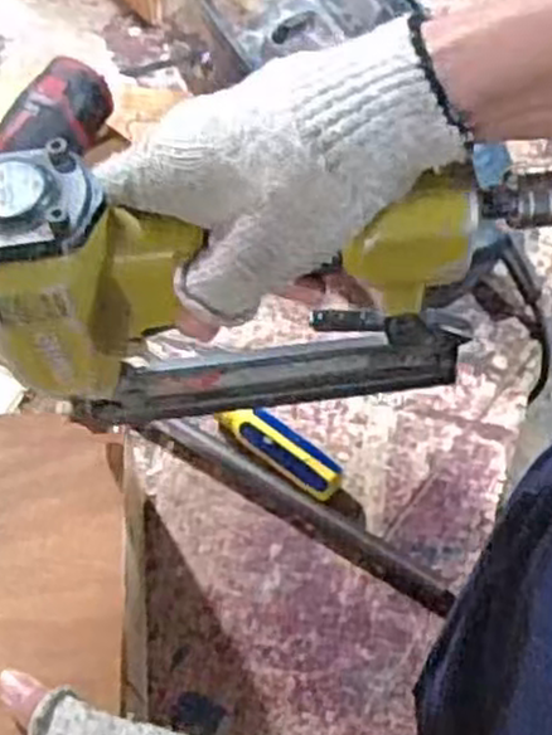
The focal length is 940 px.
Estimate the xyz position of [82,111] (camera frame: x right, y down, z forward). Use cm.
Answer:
(-13.6, -17.6, 67.5)

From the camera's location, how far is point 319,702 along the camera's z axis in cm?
55.5

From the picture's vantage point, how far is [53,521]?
47.9 cm

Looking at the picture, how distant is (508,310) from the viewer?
2.211 ft

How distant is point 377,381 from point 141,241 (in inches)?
5.98

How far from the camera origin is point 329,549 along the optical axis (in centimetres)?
59.7

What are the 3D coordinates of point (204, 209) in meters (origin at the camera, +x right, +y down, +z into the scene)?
(-0.027, -0.058, 0.361)

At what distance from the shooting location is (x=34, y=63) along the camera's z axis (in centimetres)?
77.0

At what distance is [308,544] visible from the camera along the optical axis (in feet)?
1.962

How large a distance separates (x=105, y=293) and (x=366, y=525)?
0.936 feet

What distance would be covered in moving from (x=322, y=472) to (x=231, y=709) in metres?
0.157

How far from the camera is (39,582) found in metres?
0.465

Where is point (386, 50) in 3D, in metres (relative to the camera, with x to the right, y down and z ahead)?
(0.036, -0.103, 0.328)

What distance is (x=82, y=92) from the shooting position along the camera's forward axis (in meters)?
0.674

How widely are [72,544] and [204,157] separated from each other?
0.223 meters

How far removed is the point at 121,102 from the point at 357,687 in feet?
1.538

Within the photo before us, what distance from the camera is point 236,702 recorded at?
55.3 centimetres

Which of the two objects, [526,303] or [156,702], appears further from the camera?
[526,303]

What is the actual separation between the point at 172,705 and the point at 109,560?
13.2 centimetres
